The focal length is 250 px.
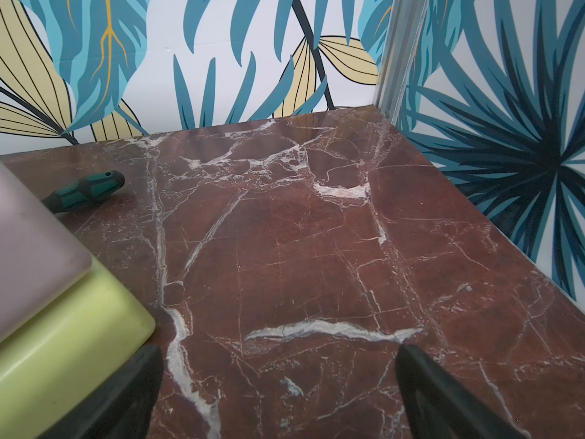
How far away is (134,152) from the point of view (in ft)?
1.144

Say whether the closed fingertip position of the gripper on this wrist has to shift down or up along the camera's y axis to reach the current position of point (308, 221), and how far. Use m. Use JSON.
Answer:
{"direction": "up", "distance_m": 0.048}

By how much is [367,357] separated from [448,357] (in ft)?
0.182

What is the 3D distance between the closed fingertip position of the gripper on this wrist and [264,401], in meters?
0.089

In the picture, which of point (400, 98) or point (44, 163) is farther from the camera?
point (400, 98)

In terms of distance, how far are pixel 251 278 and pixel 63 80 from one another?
15.14 inches

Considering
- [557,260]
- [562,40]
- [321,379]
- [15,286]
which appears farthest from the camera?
[557,260]

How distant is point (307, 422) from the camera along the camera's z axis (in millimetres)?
154

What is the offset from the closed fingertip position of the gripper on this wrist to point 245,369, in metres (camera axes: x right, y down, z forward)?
(-0.028, 0.048, 0.075)

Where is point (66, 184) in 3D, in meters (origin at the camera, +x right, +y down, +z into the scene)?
(-0.295, -0.043, 0.303)

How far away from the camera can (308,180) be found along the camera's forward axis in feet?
0.999

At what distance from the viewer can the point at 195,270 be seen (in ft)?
0.727

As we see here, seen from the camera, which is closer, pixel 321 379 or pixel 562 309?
pixel 321 379

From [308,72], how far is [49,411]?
1.489ft

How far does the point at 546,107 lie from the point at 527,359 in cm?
21.6

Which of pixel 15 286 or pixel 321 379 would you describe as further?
pixel 321 379

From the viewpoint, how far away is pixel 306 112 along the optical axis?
1.484 ft

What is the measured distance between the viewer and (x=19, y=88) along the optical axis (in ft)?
1.041

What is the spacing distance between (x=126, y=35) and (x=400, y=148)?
0.397 meters

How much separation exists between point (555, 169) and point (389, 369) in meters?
0.245

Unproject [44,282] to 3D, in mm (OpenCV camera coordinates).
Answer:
(-105, 25, 98)

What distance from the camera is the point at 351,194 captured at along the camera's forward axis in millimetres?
288

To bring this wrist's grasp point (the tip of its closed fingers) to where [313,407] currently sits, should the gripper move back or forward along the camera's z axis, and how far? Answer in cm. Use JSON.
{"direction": "forward", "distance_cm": 6.3}

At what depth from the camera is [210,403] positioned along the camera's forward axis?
0.158m

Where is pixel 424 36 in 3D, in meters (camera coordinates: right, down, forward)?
(0.193, -0.251, 0.371)

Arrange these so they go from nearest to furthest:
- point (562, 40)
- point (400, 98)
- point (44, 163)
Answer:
1. point (562, 40)
2. point (44, 163)
3. point (400, 98)

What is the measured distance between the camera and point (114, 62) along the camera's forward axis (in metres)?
0.329
